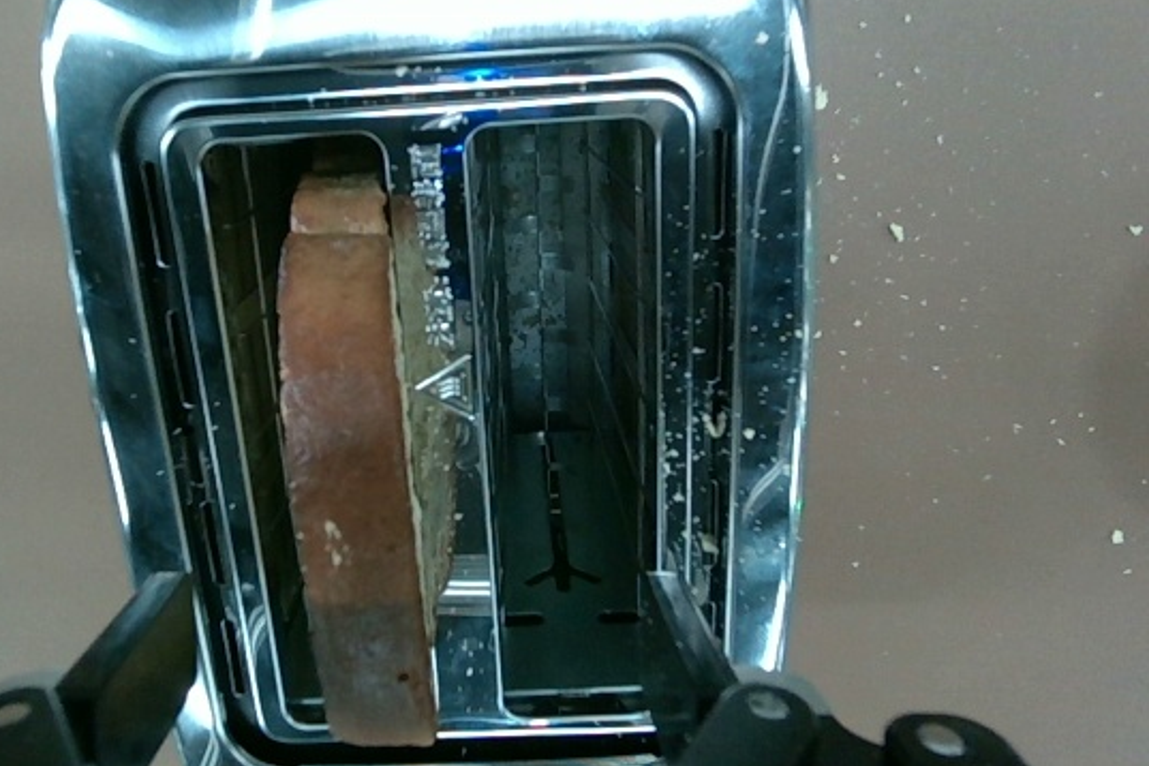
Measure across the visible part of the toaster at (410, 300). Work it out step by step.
Physical size ≈ 14.7 cm
Edges: (78, 311), (808, 289)
Apparent size = sqrt((808 - 78)^2 + (311 - 289)^2) = 730 px
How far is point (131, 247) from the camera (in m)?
0.163
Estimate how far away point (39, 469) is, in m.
0.383
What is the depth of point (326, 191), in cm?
16.1
